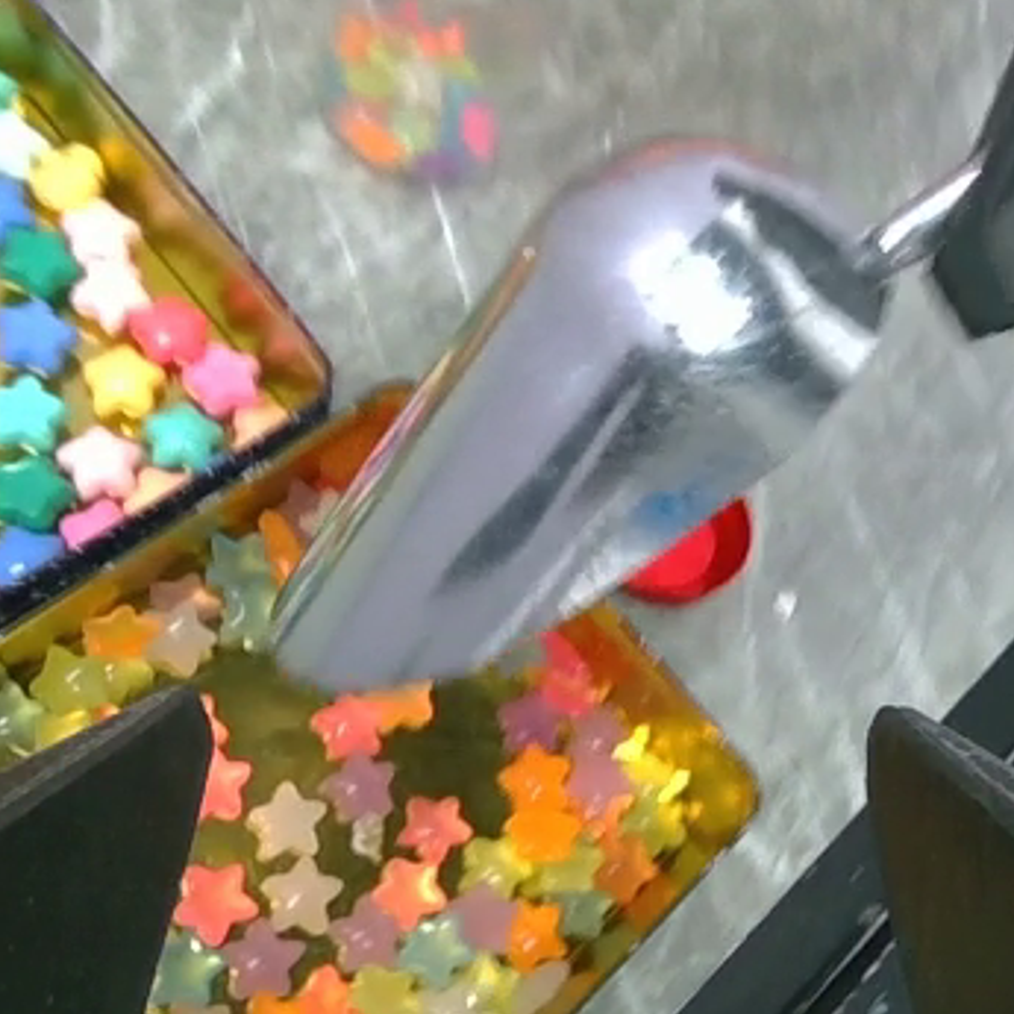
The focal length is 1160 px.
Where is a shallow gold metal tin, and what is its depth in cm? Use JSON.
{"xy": [265, 709], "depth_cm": 34.1}
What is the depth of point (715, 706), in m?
0.405
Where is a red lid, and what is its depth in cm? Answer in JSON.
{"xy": [715, 548], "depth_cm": 42.2}
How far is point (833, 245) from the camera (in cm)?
15.9
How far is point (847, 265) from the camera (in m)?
0.159
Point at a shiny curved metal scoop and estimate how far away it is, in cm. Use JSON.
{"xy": [683, 313], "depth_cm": 15.0}
